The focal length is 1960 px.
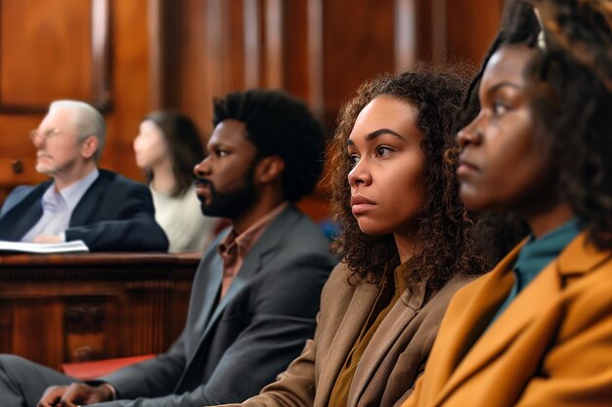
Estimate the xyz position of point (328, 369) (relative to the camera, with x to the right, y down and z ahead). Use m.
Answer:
(0.05, 0.36, 4.31)

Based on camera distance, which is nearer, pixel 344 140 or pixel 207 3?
pixel 344 140

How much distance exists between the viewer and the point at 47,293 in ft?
23.0

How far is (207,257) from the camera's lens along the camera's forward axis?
6730 mm

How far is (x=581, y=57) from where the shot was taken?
2.53 metres

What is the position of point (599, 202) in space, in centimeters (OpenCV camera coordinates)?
(37, 0, 250)

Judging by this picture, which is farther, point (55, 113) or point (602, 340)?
point (55, 113)

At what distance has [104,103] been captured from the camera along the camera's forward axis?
40.2 feet

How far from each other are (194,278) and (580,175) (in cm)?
471

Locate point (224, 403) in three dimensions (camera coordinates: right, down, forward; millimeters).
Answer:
(-226, 554, 5426)

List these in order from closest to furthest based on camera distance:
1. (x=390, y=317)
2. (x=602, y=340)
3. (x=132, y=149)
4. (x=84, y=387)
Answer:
(x=602, y=340) → (x=390, y=317) → (x=84, y=387) → (x=132, y=149)

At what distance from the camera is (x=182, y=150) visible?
9227 mm

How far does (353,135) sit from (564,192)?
1798 millimetres

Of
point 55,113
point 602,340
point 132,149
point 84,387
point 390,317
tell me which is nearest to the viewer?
point 602,340

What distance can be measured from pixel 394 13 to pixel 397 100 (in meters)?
7.85

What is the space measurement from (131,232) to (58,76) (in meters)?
4.75

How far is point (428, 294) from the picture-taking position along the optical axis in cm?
408

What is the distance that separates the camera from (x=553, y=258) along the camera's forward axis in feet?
8.96

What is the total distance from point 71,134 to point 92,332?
0.78 m

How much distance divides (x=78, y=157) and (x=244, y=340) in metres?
1.88

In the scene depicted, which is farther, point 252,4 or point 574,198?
point 252,4

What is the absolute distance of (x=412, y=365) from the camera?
12.7 feet

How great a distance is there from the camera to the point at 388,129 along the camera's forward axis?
4.26 metres
